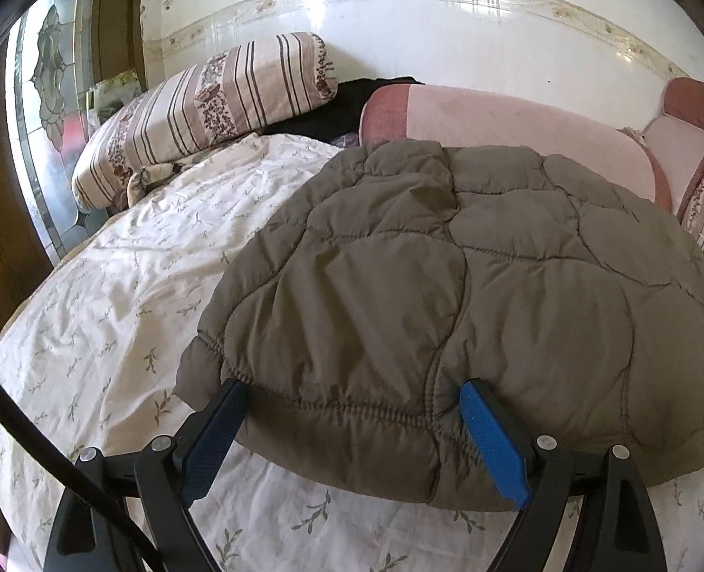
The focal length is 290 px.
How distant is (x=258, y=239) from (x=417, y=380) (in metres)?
0.133

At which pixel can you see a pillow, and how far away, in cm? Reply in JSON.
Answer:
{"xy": [204, 111], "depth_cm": 50.3}

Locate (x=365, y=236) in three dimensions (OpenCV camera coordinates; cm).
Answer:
(0.8, -2.8, 16.4)

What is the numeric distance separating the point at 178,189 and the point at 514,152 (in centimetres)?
60.1

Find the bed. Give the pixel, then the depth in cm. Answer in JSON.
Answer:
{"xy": [142, 292], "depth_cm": 26.5}

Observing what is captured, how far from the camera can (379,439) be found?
0.331 ft

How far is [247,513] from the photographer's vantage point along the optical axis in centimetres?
11.2

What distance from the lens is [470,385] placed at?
0.099 m

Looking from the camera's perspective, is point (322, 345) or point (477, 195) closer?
point (322, 345)

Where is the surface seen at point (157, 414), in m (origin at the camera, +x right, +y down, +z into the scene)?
(-0.131, 0.084, 0.150)

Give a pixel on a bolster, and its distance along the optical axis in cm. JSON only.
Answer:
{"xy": [499, 121], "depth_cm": 46.7}

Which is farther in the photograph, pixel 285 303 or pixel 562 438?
pixel 285 303

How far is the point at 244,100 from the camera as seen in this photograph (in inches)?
20.09

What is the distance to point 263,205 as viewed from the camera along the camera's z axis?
42.1 cm

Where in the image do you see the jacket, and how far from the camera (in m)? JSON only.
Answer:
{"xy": [451, 292], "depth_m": 0.127}

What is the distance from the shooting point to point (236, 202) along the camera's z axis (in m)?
0.445

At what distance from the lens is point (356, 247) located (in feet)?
0.516

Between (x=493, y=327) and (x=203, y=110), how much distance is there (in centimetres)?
68.5

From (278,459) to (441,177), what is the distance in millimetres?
229

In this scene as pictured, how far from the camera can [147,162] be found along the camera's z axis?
1.747ft
